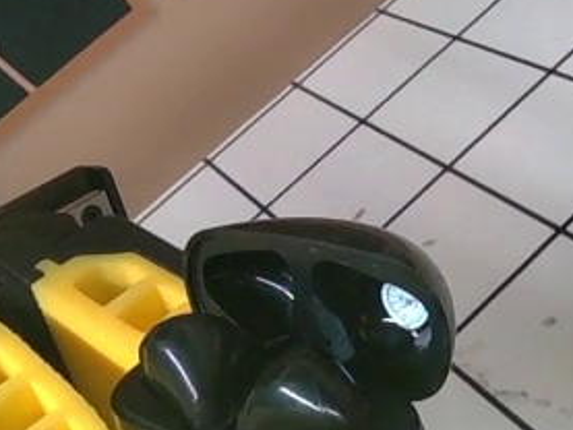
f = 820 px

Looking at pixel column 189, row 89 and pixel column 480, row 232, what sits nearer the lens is pixel column 480, row 232.
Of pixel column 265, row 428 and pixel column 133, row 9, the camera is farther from pixel column 133, row 9.
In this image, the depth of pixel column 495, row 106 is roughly 0.56 m.
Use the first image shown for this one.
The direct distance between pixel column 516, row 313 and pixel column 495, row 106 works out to 0.17 m.
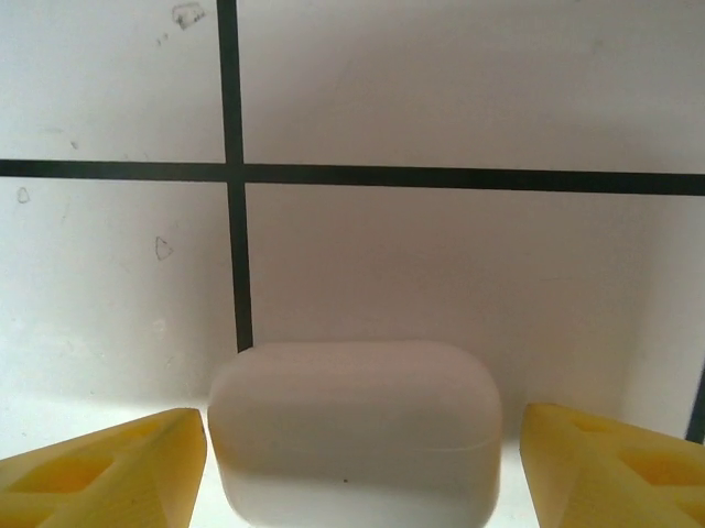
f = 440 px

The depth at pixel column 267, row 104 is 0.09 m.
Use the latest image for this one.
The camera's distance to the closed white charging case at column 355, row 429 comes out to 0.08 m.
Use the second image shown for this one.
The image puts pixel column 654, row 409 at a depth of 0.09 m.
